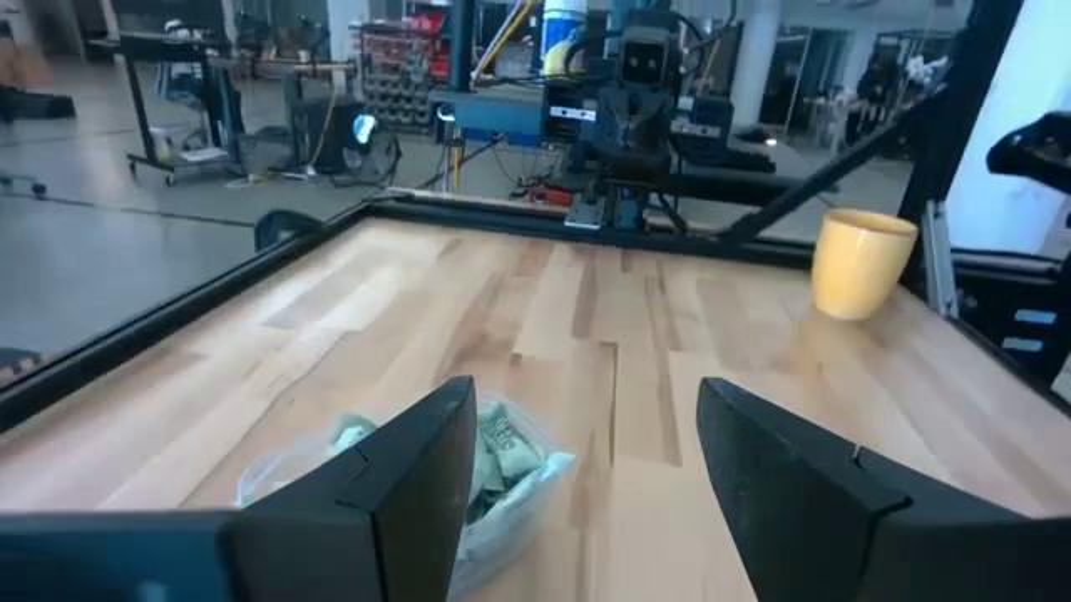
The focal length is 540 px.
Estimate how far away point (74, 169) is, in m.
2.892
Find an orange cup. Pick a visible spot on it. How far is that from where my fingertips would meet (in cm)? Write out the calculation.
Where the fingertips would meet: at (590, 401), depth ≈ 11.0 cm
Orange cup: at (864, 239), depth ≈ 55.3 cm
Forward = object depth − fingertip depth = 55.3 − 11.0 = 44.3 cm
Right of the fingertips ≈ 32.3 cm
Down from the fingertips ≈ -8.7 cm
Distance = √(forward² + right² + down²) = √(44.3² + 32.3² + (-8.7)²) = 55.5 cm
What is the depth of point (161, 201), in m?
2.643
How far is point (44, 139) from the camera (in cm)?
310.1
